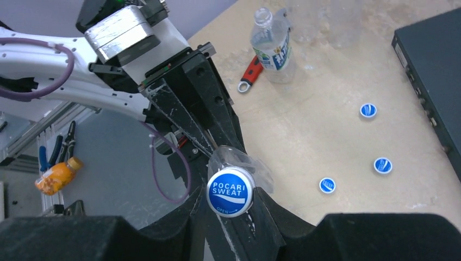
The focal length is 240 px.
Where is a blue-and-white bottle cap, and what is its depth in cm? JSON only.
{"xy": [231, 185], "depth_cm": 14.3}
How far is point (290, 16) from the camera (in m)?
0.506
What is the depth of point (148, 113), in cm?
48.4
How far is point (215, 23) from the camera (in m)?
0.709
